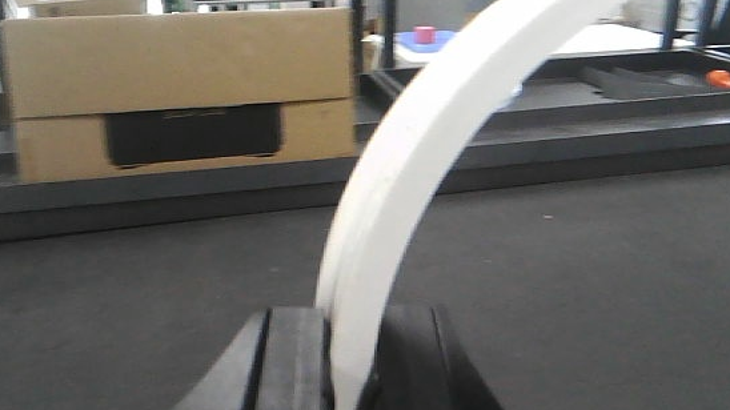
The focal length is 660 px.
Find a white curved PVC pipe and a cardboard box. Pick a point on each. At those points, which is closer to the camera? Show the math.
White curved PVC pipe: at (486, 72), depth ~ 9.1 cm
Cardboard box: at (181, 92), depth ~ 85.2 cm
Compare the depths: 9.1 < 85.2
Closer to the camera: white curved PVC pipe
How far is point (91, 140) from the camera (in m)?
0.844
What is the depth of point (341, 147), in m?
0.927
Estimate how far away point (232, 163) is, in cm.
89.7
